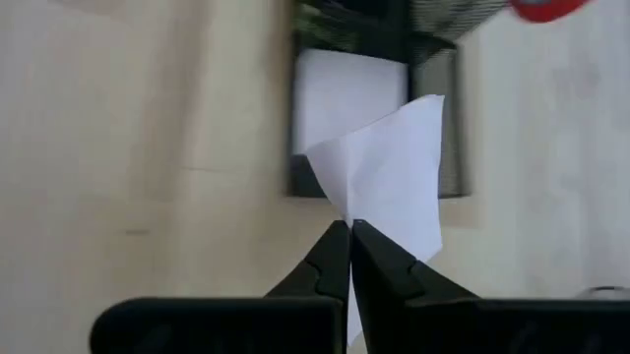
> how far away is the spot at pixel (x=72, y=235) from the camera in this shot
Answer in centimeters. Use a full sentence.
The spot at pixel (x=72, y=235) sits 16.3 centimeters from the camera.
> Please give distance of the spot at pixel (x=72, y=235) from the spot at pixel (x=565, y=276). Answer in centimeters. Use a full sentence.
Measured in 3D, the distance from the spot at pixel (x=72, y=235) to the spot at pixel (x=565, y=276) is 40.4 centimeters.
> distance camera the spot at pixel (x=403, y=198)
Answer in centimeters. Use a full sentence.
The spot at pixel (x=403, y=198) lies at roughly 13.9 centimeters from the camera.
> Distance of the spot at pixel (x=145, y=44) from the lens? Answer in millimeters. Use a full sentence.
The range from the camera to the spot at pixel (x=145, y=44) is 187 millimeters.
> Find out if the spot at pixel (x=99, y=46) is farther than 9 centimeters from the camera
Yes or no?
yes
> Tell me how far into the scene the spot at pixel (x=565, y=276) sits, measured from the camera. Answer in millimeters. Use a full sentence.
The spot at pixel (x=565, y=276) sits 308 millimeters from the camera.
